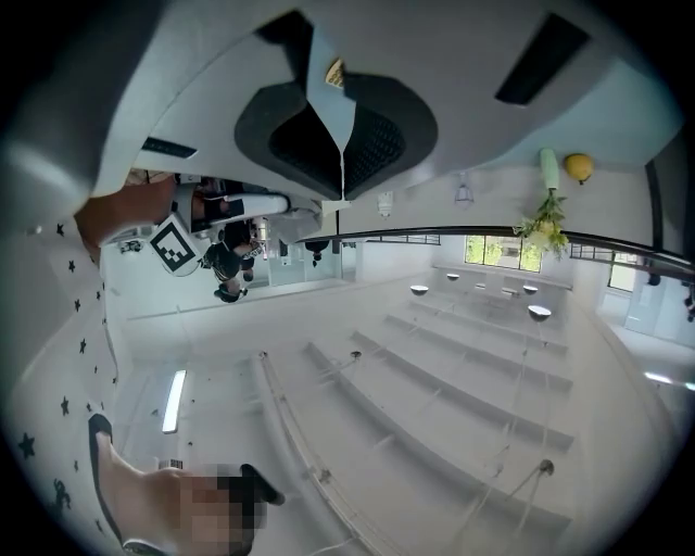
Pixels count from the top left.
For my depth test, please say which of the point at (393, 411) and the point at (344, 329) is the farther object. point at (344, 329)
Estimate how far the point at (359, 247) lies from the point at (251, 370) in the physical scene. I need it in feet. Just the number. 14
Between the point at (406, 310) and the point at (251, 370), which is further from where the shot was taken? point at (406, 310)
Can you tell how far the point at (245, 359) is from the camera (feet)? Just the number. 11
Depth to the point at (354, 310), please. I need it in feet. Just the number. 16
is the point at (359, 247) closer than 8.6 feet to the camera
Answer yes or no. No.
